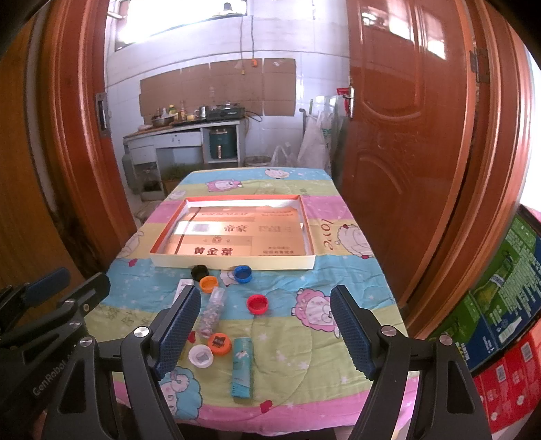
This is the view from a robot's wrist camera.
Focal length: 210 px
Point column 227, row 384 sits 7.6 inches from the camera.
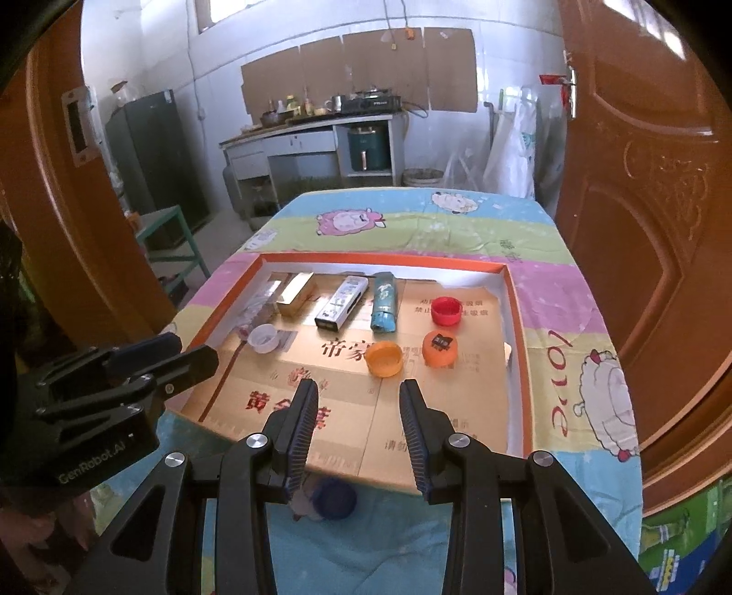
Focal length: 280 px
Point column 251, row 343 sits 10.1 inches from the camera.
